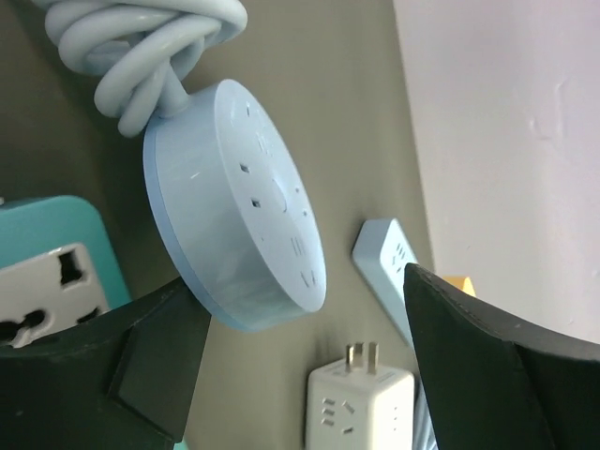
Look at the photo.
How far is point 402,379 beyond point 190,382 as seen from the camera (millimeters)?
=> Estimated 121 millimetres.
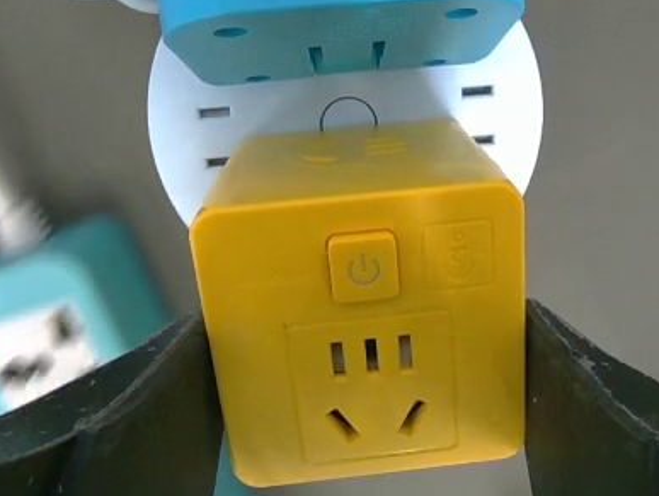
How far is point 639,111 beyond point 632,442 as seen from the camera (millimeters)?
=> Estimated 114 millimetres.
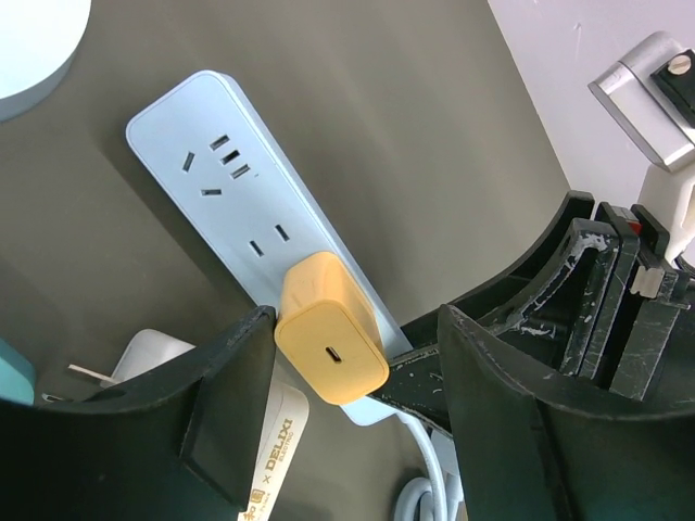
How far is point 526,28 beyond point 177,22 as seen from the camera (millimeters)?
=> Estimated 187 millimetres.
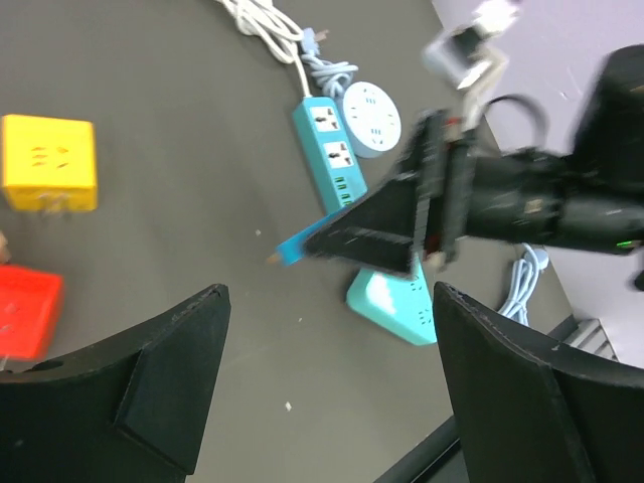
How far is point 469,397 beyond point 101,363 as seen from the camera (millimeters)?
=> Estimated 33 millimetres.
